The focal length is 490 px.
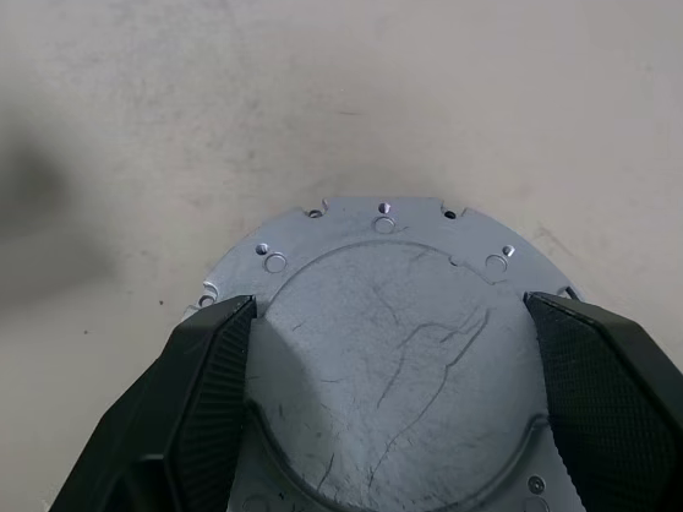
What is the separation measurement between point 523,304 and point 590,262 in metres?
0.06

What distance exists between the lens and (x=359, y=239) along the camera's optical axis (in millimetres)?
105

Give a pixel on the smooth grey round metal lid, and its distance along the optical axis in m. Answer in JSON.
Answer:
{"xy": [383, 368], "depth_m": 0.090}

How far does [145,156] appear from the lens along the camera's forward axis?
0.553ft

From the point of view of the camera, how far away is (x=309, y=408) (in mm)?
88

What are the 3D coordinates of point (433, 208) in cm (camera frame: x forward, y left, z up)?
(11.1, -2.1, 1.1)

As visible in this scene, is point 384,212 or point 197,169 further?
point 197,169

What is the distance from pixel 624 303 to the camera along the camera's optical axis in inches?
5.41

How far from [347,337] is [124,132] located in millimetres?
128

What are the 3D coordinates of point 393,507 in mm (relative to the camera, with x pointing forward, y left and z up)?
(80, -9, -42)

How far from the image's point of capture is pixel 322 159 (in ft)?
0.55

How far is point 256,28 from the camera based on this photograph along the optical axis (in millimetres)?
196

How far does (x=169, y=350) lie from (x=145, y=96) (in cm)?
13.9

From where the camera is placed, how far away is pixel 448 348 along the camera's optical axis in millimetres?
92

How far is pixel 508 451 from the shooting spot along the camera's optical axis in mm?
85

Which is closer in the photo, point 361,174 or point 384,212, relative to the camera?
point 384,212

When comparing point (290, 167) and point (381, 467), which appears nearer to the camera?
point (381, 467)
